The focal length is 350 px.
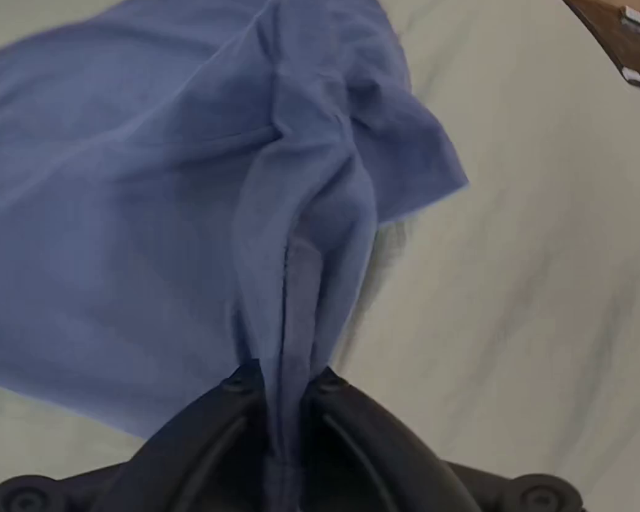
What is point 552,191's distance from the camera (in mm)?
177

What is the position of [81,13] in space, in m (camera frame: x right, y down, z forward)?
(-0.243, -0.250, 0.242)

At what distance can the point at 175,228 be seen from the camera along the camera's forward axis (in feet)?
0.59

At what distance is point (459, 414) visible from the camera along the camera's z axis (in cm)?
14.3

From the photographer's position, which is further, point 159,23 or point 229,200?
point 159,23

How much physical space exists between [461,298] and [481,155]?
85 mm

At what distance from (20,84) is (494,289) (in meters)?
0.39

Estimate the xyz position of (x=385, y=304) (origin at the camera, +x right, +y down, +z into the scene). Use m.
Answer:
(0.030, 0.023, 0.159)

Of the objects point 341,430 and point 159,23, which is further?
point 159,23

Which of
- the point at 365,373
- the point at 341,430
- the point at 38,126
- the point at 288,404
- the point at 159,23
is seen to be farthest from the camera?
the point at 159,23

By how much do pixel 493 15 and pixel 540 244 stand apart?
0.21m

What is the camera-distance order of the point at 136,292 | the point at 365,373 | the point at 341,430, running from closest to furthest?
the point at 341,430 → the point at 365,373 → the point at 136,292

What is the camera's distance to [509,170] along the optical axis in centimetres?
18.1

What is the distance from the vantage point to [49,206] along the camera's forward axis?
6.98 inches

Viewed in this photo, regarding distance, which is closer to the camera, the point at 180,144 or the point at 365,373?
the point at 365,373

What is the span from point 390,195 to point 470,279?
2.30 inches

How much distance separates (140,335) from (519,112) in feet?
0.87

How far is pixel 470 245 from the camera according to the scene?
0.17 metres

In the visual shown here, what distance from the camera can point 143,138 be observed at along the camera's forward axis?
0.18m

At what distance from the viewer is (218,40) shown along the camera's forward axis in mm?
211

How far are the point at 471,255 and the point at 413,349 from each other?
5.5cm

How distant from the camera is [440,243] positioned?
168 mm

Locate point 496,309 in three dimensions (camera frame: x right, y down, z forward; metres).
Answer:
(0.087, 0.028, 0.157)
